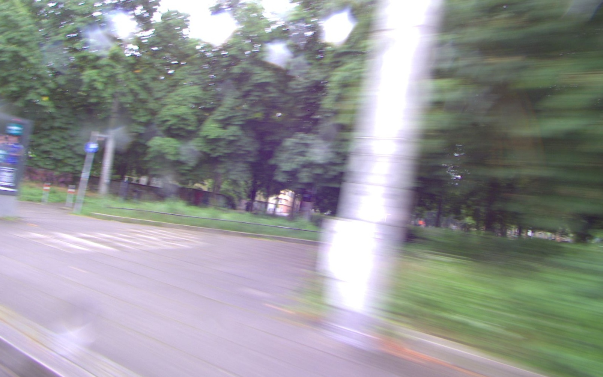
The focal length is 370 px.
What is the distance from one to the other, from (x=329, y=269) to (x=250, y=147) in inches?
706

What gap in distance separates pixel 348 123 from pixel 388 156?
339 centimetres

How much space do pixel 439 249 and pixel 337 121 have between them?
3.99 metres

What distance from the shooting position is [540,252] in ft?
30.3

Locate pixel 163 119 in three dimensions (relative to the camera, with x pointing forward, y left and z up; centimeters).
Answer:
(2216, 826, 394)

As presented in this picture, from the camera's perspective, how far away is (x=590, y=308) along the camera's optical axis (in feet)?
11.2

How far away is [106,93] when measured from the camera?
69.0ft

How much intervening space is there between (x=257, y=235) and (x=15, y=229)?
7117 mm

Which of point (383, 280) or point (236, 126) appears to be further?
point (236, 126)

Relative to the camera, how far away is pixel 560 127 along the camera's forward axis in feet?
15.6

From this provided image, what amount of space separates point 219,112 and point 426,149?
1895cm

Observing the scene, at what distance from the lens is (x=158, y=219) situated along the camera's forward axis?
43.4ft

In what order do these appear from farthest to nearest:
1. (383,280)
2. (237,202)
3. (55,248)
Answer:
(237,202) > (55,248) > (383,280)

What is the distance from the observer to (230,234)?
43.1 feet

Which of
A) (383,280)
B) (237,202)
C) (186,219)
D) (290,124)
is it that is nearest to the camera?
(383,280)

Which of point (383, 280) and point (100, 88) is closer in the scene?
point (383, 280)

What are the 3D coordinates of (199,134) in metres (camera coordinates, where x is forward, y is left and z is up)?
(22.77, 6.26, 3.20)

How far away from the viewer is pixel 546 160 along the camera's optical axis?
535 cm

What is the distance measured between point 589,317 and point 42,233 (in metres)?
9.55

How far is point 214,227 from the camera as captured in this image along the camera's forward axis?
13.4 m

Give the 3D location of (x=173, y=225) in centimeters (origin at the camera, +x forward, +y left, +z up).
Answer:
(1288, 453, -126)

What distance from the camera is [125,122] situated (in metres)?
24.1

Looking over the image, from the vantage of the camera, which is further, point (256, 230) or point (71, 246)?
point (256, 230)
